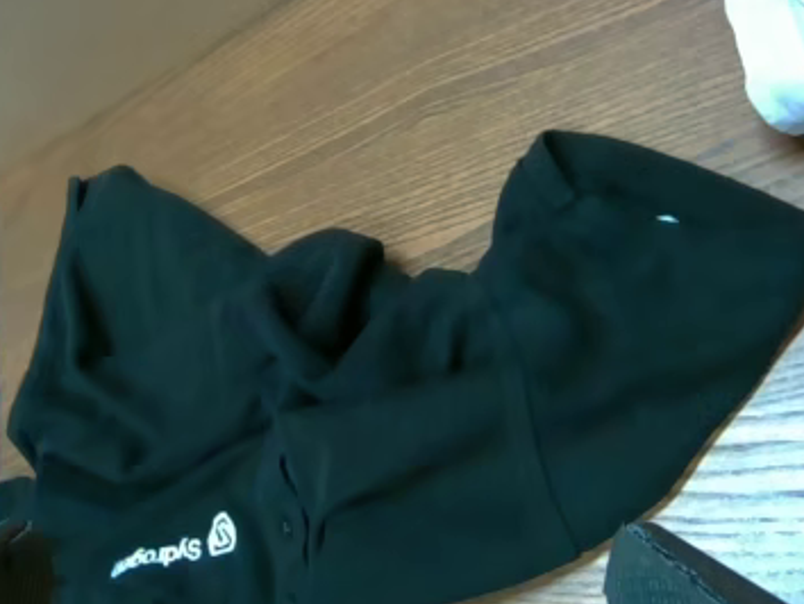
(1) Please estimate how far the white printed logo located at <164, 555> lies ahead of the gripper tips along its pointing axis. Round it.
Solution: about 10 inches
(2) Give the lateral move that would center the gripper on the white printed logo located at <164, 555>. Round it.
Solution: 4 inches left
(3) How far must the fingertips go to be at the black garment located at <416, 430>? Round it.
Solution: about 8 inches
